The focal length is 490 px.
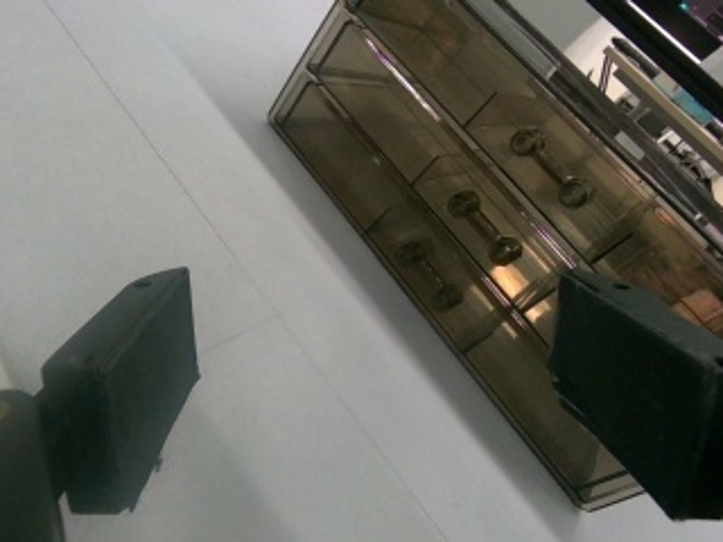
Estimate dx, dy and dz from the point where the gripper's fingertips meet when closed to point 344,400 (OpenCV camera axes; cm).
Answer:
(-0.7, 3.9, 6.0)

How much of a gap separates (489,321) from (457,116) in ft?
0.28

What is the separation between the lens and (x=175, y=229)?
0.17 meters

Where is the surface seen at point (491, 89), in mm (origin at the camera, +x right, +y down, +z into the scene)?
(49, -69, 189)

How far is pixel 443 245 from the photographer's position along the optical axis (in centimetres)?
21.5

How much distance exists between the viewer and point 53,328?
126mm

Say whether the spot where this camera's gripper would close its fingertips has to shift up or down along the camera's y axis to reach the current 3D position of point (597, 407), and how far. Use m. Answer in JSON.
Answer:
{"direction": "down", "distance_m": 0.017}

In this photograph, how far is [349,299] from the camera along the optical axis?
0.677 ft

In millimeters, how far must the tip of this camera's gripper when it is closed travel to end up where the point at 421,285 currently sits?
116

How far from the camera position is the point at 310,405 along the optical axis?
0.16m

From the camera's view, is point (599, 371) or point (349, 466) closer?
point (599, 371)

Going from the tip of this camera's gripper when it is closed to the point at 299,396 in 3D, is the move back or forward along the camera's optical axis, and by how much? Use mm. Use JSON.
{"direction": "forward", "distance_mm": 50}

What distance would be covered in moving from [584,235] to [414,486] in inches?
4.25

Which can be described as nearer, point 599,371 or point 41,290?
point 599,371

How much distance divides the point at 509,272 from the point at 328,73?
0.395 ft

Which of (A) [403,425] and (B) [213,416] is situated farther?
(A) [403,425]

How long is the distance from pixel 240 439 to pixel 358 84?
15.7 cm

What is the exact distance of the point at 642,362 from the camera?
7.7cm

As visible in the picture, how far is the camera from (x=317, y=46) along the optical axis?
0.733 feet

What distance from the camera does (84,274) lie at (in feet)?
0.46

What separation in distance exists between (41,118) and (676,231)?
0.22 m

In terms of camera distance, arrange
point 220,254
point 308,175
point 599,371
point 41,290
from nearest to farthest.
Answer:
point 599,371 → point 41,290 → point 220,254 → point 308,175

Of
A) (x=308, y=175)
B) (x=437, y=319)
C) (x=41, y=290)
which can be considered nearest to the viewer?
(x=41, y=290)

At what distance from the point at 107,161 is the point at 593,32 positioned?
1.69 m

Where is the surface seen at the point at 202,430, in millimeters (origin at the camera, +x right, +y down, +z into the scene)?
(-45, 45, 135)

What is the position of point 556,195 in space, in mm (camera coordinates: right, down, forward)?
(71, -28, 183)

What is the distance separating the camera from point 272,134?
248mm
